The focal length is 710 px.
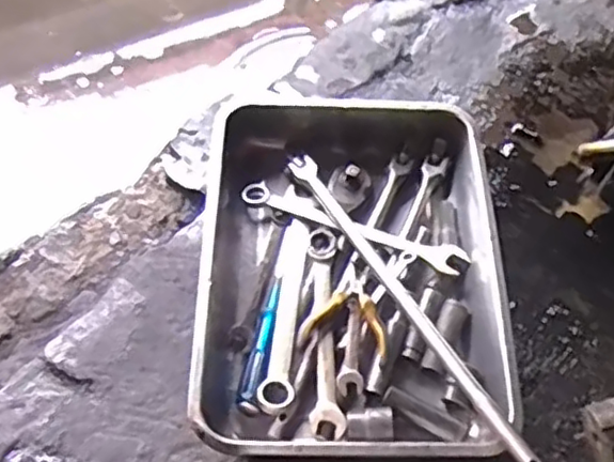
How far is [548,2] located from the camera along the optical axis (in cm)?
93.7

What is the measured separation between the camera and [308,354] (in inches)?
26.47

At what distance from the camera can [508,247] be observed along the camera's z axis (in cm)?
76.2

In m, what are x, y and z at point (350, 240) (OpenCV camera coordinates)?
(0.045, 0.009, 0.724)

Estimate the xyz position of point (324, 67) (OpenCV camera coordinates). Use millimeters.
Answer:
(21, -201, 877)

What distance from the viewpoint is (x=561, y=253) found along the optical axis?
76.0cm

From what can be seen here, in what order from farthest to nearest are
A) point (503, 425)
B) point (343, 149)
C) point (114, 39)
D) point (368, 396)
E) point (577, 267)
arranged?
point (114, 39) > point (343, 149) > point (577, 267) > point (368, 396) > point (503, 425)

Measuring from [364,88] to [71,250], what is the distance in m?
0.390

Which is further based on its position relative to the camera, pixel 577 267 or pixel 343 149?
pixel 343 149

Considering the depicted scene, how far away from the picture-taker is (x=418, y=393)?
26.83 inches

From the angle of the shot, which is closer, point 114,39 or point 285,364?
point 285,364

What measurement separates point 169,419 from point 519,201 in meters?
0.440

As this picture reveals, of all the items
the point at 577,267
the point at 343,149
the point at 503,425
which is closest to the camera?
the point at 503,425

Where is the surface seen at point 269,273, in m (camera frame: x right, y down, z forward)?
(-0.038, 0.043, 0.726)

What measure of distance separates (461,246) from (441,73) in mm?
253

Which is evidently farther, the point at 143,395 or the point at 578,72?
the point at 578,72

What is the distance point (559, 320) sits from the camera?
0.718 metres

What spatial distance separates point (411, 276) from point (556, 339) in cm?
15.7

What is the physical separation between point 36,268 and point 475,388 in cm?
45.9

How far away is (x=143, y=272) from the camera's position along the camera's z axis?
0.726 meters

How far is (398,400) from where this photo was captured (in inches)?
25.94

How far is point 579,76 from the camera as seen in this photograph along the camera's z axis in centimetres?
87.5

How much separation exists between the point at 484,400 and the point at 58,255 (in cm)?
45.7
